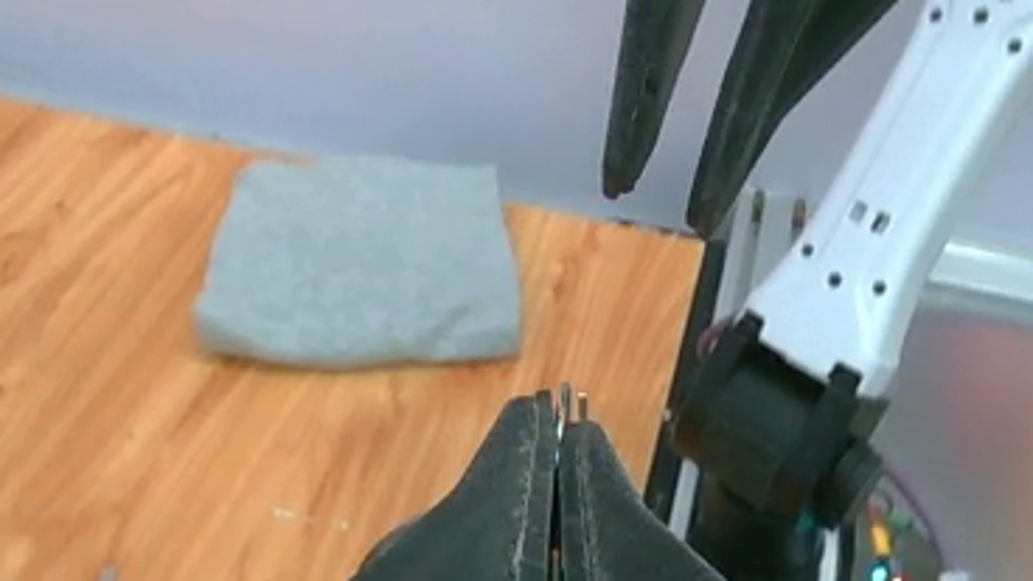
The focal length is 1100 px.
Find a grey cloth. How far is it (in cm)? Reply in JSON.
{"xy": [355, 262], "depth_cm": 68.9}
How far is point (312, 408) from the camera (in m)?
0.627
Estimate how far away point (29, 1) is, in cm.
84.0
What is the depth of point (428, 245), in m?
0.710
